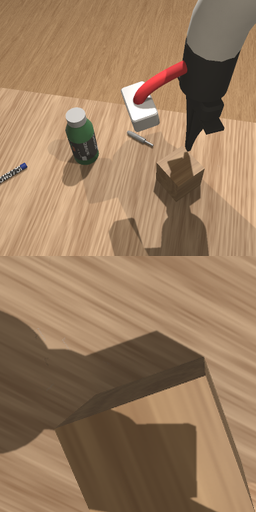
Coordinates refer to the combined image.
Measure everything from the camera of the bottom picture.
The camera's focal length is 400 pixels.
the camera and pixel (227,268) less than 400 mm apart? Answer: yes
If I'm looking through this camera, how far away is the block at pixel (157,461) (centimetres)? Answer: 13.3 cm
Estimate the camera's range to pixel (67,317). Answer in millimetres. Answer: 183 mm
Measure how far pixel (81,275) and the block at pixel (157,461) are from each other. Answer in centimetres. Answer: 9.0 cm
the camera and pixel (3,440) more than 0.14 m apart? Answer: yes
